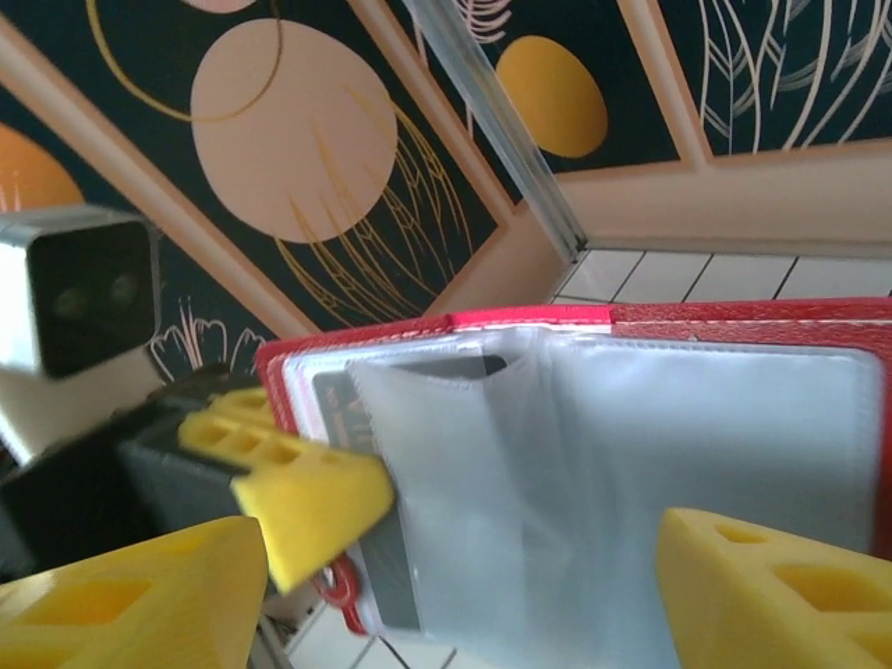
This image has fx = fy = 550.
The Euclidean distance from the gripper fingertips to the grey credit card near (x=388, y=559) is 74 millimetres.
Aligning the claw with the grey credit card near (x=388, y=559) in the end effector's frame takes 19 millimetres left and 55 millimetres down.
